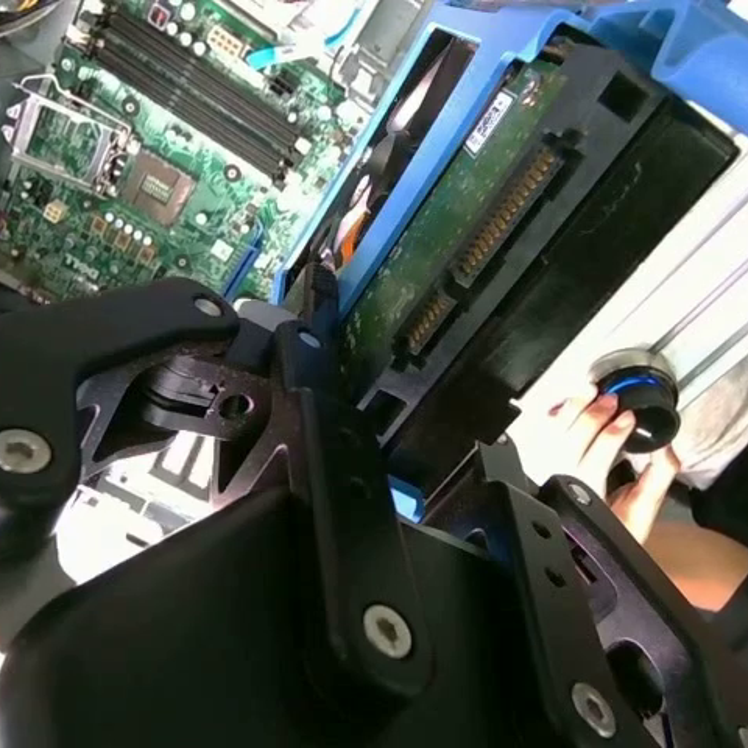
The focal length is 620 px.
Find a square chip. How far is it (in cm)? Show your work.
Location: (158, 187)
Opposite edges: (131, 173), (183, 205)
Size in pixels = sqrt((183 - 131)^2 + (205 - 173)^2) = 61 px
Physical size ≈ 3.9 cm
Distance from the camera = focal length * physical size / size in pixels = 620 * 3.9 / 61 = 39.6 cm
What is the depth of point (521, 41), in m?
0.112
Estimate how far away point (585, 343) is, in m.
0.465
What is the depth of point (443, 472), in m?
0.130
